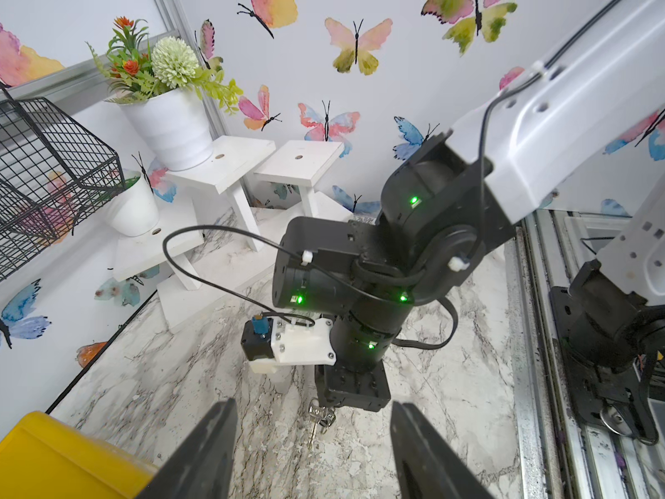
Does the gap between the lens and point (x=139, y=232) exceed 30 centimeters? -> yes
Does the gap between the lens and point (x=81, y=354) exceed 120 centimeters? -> no
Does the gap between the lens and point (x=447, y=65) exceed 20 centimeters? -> yes
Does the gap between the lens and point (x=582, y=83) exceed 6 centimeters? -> yes
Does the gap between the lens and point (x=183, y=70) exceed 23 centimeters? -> yes
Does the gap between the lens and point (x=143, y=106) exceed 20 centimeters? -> yes
